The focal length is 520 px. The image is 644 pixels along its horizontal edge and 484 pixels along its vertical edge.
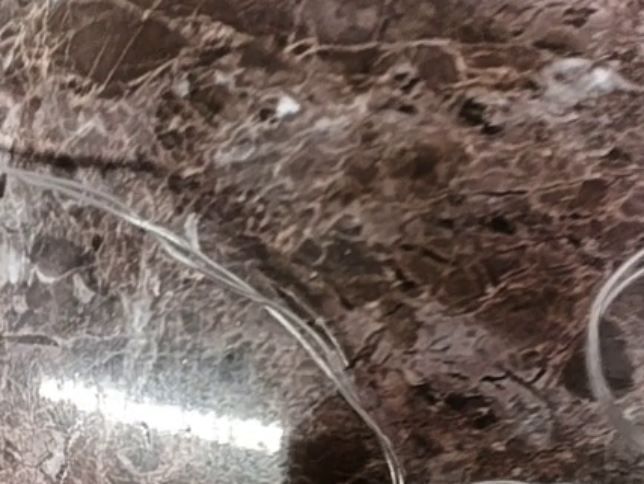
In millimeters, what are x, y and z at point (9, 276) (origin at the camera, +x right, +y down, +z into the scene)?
(-76, 8, 110)

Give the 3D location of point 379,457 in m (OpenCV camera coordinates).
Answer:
(0.011, 0.044, 0.098)

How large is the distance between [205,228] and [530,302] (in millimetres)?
64

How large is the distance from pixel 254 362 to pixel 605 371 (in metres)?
0.070

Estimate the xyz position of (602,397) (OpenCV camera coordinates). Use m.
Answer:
(0.056, 0.031, 0.089)

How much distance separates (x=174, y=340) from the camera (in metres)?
0.104

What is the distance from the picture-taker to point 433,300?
0.094 metres

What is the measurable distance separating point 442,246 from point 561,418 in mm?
43

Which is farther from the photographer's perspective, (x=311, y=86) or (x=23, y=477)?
(x=23, y=477)

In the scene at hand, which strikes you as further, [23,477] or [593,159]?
[23,477]

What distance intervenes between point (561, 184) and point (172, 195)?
0.246ft

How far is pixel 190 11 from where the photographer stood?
9.7 centimetres

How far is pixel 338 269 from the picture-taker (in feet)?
0.316

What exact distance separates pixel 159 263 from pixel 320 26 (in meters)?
0.057

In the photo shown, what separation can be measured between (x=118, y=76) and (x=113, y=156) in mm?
17

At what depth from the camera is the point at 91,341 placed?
0.108 m

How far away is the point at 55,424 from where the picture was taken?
0.112m

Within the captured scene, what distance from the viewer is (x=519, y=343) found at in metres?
0.092

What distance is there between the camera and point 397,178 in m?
0.093

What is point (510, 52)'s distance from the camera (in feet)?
0.286

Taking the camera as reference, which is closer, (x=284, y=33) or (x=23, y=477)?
(x=284, y=33)
